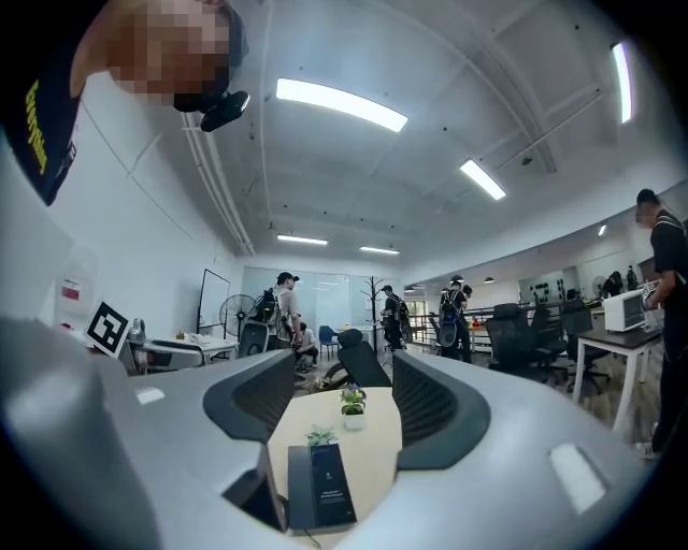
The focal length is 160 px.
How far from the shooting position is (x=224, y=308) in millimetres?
2630

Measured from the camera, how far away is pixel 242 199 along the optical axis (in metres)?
3.29

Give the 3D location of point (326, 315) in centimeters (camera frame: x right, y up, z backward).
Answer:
(-51.5, -126.6, -469.2)

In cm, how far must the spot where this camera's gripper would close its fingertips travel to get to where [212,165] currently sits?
266.6

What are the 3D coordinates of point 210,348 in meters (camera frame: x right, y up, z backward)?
(-1.293, -0.738, -1.227)

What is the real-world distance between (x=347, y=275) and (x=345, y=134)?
3.85m

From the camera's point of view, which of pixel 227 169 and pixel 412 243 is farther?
pixel 412 243

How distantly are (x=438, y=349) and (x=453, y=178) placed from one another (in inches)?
168.68

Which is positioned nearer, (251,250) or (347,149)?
(347,149)

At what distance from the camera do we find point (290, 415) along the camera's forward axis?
0.51 m

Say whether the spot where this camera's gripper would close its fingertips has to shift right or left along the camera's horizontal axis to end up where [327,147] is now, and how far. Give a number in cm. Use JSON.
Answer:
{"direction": "left", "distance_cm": 26.6}

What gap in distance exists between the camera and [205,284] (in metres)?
2.11

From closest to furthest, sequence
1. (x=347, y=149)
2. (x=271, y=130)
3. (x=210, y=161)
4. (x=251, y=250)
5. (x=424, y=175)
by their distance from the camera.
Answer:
(x=210, y=161) → (x=271, y=130) → (x=347, y=149) → (x=424, y=175) → (x=251, y=250)

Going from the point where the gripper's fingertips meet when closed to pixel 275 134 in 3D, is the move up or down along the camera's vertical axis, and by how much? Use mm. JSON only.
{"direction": "up", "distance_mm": 2241}

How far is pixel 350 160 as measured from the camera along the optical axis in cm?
258.3

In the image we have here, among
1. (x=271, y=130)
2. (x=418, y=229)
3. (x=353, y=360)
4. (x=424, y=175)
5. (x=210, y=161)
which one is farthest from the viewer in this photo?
(x=418, y=229)

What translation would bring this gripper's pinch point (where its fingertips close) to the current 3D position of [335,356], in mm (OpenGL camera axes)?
(-198, -2157, -3902)

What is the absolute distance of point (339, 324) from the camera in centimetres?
474.8

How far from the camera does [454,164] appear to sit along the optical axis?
238.3cm

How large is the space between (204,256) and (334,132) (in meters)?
3.13

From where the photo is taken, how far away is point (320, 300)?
474.9cm

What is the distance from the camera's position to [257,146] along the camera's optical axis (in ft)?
7.12

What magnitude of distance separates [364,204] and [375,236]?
1572 mm

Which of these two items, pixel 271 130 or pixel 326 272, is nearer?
pixel 271 130

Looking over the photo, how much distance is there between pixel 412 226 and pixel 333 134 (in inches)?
139.62

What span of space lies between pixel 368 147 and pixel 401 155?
61.0 cm

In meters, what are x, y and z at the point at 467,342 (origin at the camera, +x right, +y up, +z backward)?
(2.298, -1.300, -2.467)
